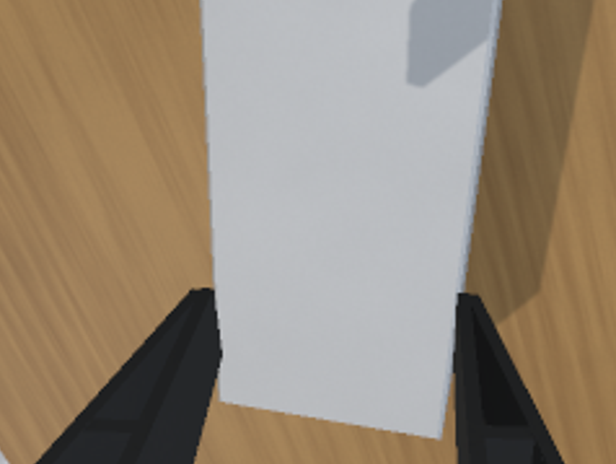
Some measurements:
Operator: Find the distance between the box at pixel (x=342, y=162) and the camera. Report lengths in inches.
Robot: 5.3 inches.
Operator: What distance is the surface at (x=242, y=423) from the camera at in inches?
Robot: 8.2 inches.
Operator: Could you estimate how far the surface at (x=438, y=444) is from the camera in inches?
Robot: 7.7 inches.
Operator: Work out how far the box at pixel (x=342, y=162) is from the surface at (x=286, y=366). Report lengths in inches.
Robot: 1.8 inches.
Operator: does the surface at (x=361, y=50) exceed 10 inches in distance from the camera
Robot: No.
